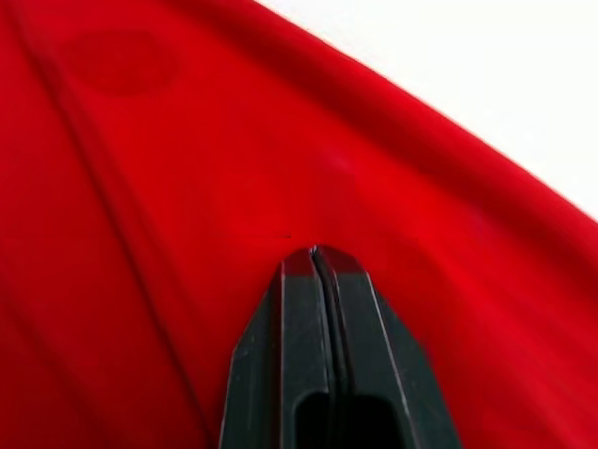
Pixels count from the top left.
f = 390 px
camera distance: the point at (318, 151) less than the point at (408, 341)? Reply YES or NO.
NO
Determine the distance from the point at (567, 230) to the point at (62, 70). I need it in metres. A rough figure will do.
0.15
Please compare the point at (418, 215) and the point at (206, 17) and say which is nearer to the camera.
point at (418, 215)
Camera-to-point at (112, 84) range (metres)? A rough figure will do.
0.12
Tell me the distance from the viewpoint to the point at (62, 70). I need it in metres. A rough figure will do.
0.12
